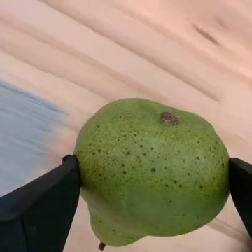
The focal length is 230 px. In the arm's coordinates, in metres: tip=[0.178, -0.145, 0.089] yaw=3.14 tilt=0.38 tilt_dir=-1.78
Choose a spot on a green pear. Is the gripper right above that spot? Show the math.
Green pear: pixel (151, 168)
Where the gripper would land: (157, 166)
Error right in the picture ≈ -0.006 m
Error up in the picture ≈ 0.003 m
Picture right, in the arm's axes = (cos(yaw), sin(yaw)) = (cos(3.14), sin(3.14)) = (-1.000, 0.002)
Picture up, in the arm's axes = (-sin(yaw), cos(yaw)) = (-0.002, -1.000)
Move = error right · picture right + error up · picture up = -0.006 · (-1.000, 0.002) + 0.003 · (-0.002, -1.000) = (0.006, -0.003) m
New position = tip + move = (0.178, -0.145) + (0.006, -0.003) = (0.184, -0.148) m
Distance to move = √(0.006² + (-0.003)²) = 0.007 m
Lined up (within 0.02 m)? 0.007 < 0.02, so yes
